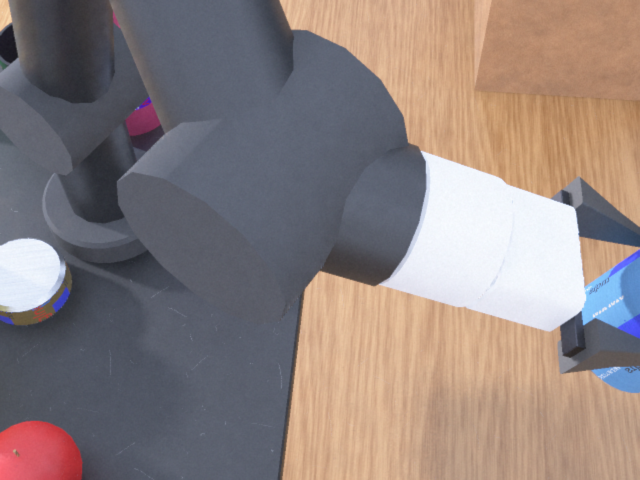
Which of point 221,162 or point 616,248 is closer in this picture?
point 221,162

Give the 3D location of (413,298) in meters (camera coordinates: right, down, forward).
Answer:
(0.171, 0.107, 1.648)

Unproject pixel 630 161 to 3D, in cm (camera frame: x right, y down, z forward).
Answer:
(62.4, -15.8, 181.7)

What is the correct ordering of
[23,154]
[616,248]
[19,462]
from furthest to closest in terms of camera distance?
[616,248], [23,154], [19,462]

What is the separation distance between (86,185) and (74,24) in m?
0.221

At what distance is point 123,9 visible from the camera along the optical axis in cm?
42.1

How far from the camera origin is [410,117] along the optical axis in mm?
1887

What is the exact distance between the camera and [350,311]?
1.635m

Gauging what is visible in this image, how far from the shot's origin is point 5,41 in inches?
37.91

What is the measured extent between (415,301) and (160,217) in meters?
1.251

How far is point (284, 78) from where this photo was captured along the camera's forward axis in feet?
1.381

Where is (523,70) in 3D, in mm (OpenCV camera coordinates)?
(419, -349, 1859)

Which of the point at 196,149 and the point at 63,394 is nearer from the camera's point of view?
the point at 196,149

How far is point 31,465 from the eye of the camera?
72.9cm

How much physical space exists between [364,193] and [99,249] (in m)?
0.527

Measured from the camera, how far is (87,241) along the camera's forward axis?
35.26 inches

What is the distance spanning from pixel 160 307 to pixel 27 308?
0.411 feet

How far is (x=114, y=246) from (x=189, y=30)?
0.520m

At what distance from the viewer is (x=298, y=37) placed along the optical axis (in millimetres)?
438

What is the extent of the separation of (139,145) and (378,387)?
719 millimetres

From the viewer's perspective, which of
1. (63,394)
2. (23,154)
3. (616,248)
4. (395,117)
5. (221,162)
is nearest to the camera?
(221,162)

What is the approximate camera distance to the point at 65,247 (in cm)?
91.7
